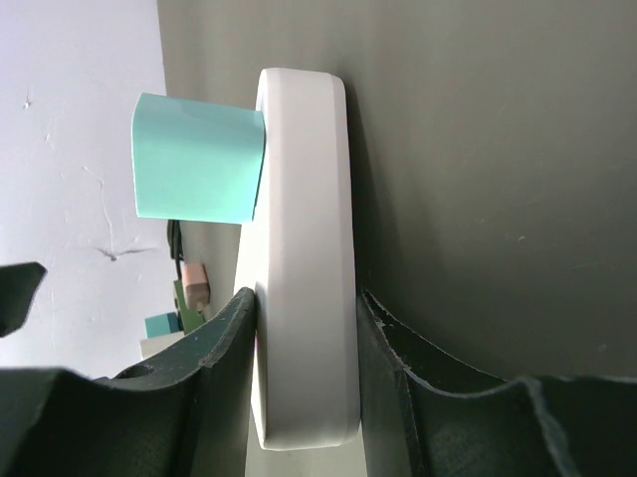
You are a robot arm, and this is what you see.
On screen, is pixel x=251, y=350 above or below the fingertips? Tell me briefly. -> In the picture, pixel x=251, y=350 is below the fingertips.
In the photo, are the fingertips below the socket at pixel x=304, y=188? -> Yes.
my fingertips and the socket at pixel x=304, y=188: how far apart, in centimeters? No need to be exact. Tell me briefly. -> Straight-line range from the fingertips to the socket at pixel x=304, y=188: 4cm.
